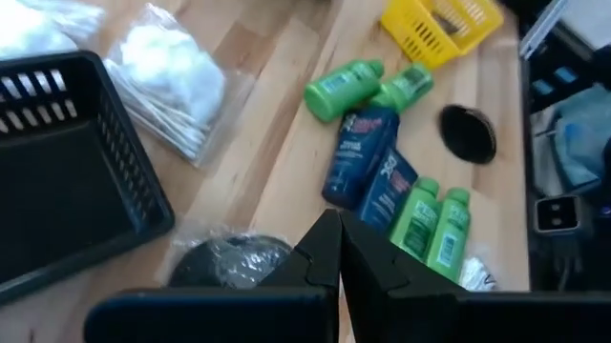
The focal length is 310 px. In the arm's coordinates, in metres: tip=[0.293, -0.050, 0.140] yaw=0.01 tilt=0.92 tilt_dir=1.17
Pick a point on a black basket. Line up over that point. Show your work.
Black basket: at (86, 208)
Going straight down, the gripper lands at: (240, 275)
Error right in the picture ≈ -0.098 m
Error up in the picture ≈ 0.034 m
Picture right, in the arm's axes = (cos(yaw), sin(yaw)) = (cos(0.01), sin(0.01)) = (1.000, 0.010)
Picture up, in the arm's axes = (-sin(yaw), cos(yaw)) = (-0.010, 1.000)
Move = error right × picture right + error up × picture up = -0.098 × (1.000, 0.010) + 0.034 × (-0.010, 1.000) = (-0.098, 0.033) m
Target = tip + move = (0.293, -0.050) + (-0.098, 0.033) = (0.195, -0.017) m
Length of the move = √((-0.098)² + 0.033²) = 0.103 m
Lined up already (within 0.02 m)? 0.103 ≥ 0.02, so no
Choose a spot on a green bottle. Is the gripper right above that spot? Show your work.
Green bottle: at (347, 86)
Going straight down, the gripper lands at: (240, 275)
Error right in the picture ≈ 0.074 m
Error up in the picture ≈ 0.168 m
Picture right, in the arm's axes = (cos(yaw), sin(yaw)) = (cos(0.01), sin(0.01)) = (1.000, 0.010)
Picture up, in the arm's axes = (-sin(yaw), cos(yaw)) = (-0.010, 1.000)
Move = error right × picture right + error up × picture up = 0.074 × (1.000, 0.010) + 0.168 × (-0.010, 1.000) = (0.072, 0.169) m
Target = tip + move = (0.293, -0.050) + (0.072, 0.169) = (0.365, 0.119) m
Length of the move = √(0.072² + 0.169²) = 0.184 m
Lined up (within 0.02 m)? 0.184 ≥ 0.02, so no
